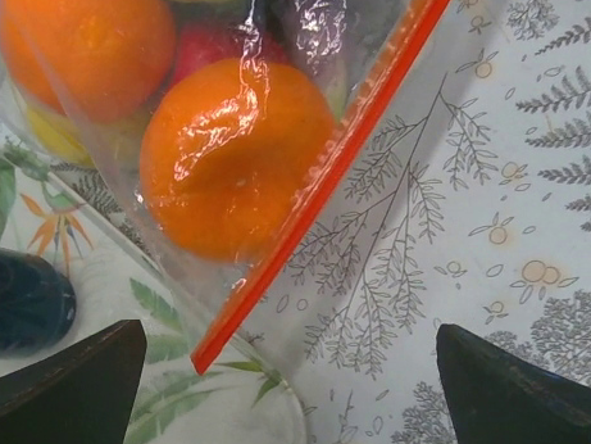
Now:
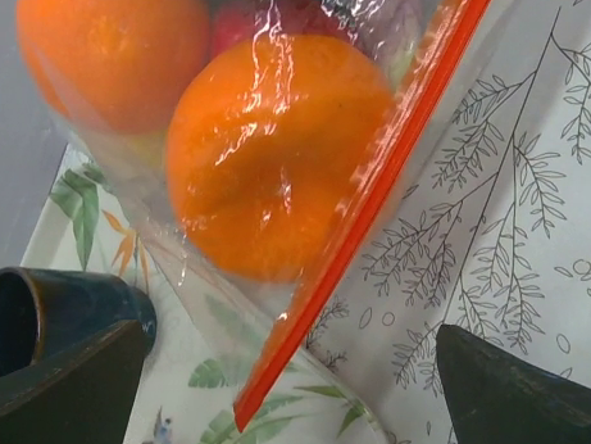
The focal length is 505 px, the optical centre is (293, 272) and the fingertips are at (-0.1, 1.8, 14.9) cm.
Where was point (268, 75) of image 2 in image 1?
[251, 89]
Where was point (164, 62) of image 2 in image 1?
[139, 64]
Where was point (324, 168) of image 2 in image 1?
[285, 167]
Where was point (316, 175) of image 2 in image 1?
[277, 172]
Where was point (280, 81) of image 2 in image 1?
[257, 95]
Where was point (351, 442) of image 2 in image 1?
[265, 409]
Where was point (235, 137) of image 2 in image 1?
[219, 134]
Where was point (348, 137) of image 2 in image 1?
[305, 146]
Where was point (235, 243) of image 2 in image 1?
[202, 221]
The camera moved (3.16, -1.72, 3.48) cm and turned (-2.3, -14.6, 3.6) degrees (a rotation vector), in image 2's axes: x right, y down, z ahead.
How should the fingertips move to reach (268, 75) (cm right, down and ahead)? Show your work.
In image 1: (251, 89)
Lens distortion: small
Corrected for the turn = (251, 89) rotated by (2.3, 14.6, -3.6) degrees = (368, 63)
Shift in x = 368 − 268 = 100 px
Pixels from centre = 368 − 293 = 75 px
Depth = (focal length × move right − pixels from centre × move ahead) / shift = (505 × 3.16 − 75 × 3.48) / 100 = (1595.8 − 261) / 100 = 1334.8 / 100 = 13.3 cm
Right of the camera = (x − centre x) × depth / focal length = (268 − 293) × 13.3 / 505 = -0.7 cm
Down from the camera = (y − centre y) × depth / focal length = (75 − 272) × 13.3 / 505 = -5.2 cm
Offset = (right, down, depth) − fingertips = (-0.7, -5.2, 13.3) − (-0.1, 1.8, 14.9) = (-0.6, -7.0, -1.6) cm
Between the fingers? no
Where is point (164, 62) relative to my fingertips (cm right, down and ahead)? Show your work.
In image 1: (139, 64)
Lens distortion: small
Corrected for the turn = (139, 64) rotated by (2.3, 14.6, -3.6) degrees = (258, 56)
Shift in x = 258 − 164 = 94 px
Pixels from centre = 258 − 293 = -35 px
Depth = (focal length × move right − pixels from centre × move ahead) / shift = (505 × 3.16 − (-35) × 3.48) / 94 = (1595.8 − (-121.8)) / 94 = 1717.6 / 94 = 18.3 cm
Right of the camera = (x − centre x) × depth / focal length = (164 − 293) × 18.3 / 505 = -4.7 cm
Down from the camera = (y − centre y) × depth / focal length = (62 − 272) × 18.3 / 505 = -7.6 cm
Offset = (right, down, depth) − fingertips = (-4.7, -7.6, 18.3) − (-0.1, 1.8, 14.9) = (-4.6, -9.4, 3.4) cm
Between the fingers? no
